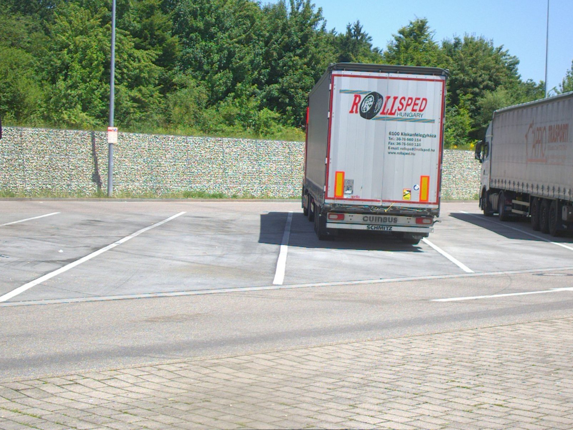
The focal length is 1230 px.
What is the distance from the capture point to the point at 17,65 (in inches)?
1915

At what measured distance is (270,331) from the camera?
40.7ft

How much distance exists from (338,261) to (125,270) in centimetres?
474

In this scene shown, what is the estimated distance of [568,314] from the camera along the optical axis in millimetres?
14546

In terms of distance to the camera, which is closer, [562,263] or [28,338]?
[28,338]

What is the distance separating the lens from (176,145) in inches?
2013

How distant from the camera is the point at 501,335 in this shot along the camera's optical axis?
11.5 metres

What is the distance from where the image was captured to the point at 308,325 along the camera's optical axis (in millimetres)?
13114

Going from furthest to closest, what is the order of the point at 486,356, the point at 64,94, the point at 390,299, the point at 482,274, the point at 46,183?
the point at 64,94 > the point at 46,183 > the point at 482,274 > the point at 390,299 > the point at 486,356

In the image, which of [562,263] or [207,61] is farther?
[207,61]

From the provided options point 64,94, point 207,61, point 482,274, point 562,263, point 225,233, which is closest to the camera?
point 482,274

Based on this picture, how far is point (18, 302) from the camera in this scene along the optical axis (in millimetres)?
15700

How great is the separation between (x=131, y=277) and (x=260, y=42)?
4067cm

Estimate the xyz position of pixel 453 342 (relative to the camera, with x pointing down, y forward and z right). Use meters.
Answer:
(1.12, 10.88, 1.48)

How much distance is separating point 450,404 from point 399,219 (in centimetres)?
1888

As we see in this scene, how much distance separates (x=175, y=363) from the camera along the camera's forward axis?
10093 millimetres

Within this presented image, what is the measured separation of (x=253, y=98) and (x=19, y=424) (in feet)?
166

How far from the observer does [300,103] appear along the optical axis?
59.5 metres

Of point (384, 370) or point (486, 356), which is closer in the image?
point (384, 370)

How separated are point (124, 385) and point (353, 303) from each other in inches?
308

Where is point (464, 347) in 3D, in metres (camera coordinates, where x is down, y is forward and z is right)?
(1.15, 10.67, 1.55)

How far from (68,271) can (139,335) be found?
25.3ft

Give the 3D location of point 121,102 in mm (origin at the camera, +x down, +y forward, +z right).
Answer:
(-4740, 52221, -7009)
